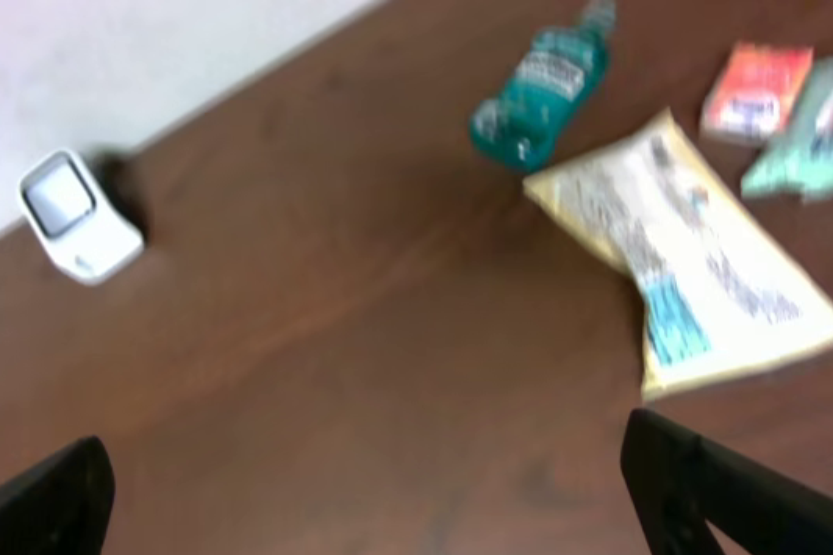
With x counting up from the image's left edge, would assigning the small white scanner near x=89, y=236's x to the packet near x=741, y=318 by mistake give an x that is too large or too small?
Too small
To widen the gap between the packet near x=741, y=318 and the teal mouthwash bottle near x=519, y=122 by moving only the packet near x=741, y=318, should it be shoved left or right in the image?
Right
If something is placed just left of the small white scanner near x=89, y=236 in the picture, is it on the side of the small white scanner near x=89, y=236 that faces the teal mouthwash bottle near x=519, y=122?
No
